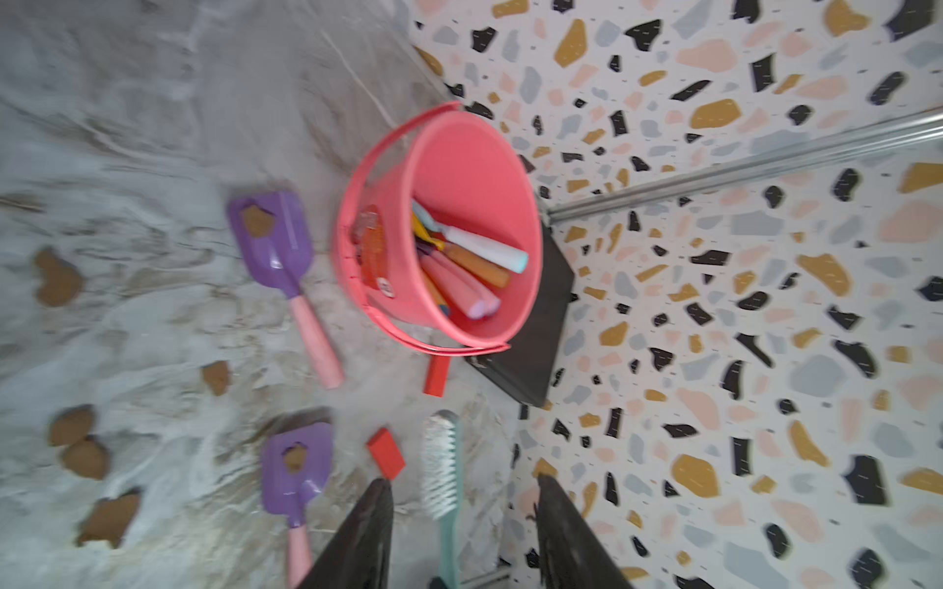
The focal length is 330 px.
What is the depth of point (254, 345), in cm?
33.5
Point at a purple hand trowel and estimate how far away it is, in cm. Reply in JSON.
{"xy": [296, 452], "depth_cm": 34.5}
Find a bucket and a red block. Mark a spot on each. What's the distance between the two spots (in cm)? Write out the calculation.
Bucket: at (463, 174), depth ≈ 38.9 cm
Red block: at (381, 444), depth ≈ 42.6 cm
Gap across the image ≈ 32.9 cm
Depth gap = 42.6 - 38.9 = 3.7 cm
Straight-line distance = √(gap across the image² + depth gap²) = √(32.9² + 3.7²) = 33.1 cm
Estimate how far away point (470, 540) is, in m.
0.569
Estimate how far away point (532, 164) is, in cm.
70.2
